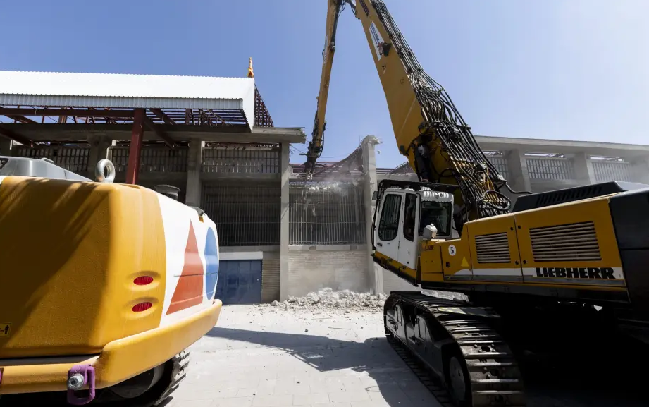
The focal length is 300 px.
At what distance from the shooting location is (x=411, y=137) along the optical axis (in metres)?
5.71

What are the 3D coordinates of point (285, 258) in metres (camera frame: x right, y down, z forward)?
(-1.59, 2.27, 12.41)

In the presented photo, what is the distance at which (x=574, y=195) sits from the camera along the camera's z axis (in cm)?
299

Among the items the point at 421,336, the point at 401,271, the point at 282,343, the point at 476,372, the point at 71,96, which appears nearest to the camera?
the point at 476,372

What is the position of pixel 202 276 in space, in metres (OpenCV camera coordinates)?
(-1.14, 0.68, 2.83)

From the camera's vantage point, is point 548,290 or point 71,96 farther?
point 71,96

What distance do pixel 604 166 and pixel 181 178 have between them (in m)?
21.0

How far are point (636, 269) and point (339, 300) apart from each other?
10100 mm

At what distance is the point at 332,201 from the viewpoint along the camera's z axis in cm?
1374

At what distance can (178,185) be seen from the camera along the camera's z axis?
44.3ft

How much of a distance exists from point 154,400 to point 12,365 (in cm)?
202

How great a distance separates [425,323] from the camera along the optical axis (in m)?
3.76

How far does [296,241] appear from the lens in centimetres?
1313

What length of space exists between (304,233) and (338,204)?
6.76 ft

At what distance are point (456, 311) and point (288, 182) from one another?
34.6 feet

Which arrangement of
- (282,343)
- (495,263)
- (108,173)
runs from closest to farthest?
(108,173) < (495,263) < (282,343)

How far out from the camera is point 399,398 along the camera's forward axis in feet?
11.5

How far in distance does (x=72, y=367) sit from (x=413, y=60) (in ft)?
21.8

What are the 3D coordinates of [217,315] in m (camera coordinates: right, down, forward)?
(-1.12, 1.17, 3.17)

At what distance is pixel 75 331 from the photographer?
67.1 inches

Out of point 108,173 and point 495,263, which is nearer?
point 108,173

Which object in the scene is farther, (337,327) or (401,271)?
(337,327)

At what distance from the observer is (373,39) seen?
703 cm
